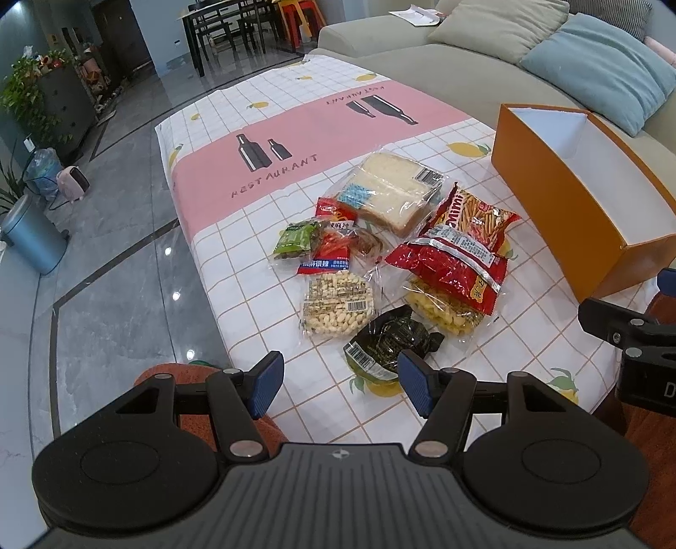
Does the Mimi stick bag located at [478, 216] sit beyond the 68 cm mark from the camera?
No
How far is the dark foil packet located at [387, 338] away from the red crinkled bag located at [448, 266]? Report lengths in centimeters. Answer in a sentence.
The distance of the dark foil packet located at [387, 338] from the red crinkled bag located at [448, 266] is about 9.6 cm.
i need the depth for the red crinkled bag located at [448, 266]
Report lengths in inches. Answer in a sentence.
Relative to the camera, the red crinkled bag located at [448, 266] sits at a depth of 12.2 in.
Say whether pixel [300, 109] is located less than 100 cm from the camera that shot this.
Yes
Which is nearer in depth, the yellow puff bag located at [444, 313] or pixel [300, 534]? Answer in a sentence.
Between pixel [300, 534] and the yellow puff bag located at [444, 313], the nearer to the camera turns out to be pixel [300, 534].
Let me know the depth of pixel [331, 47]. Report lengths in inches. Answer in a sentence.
The z-distance from the camera to pixel [331, 47] is 39.5 in.
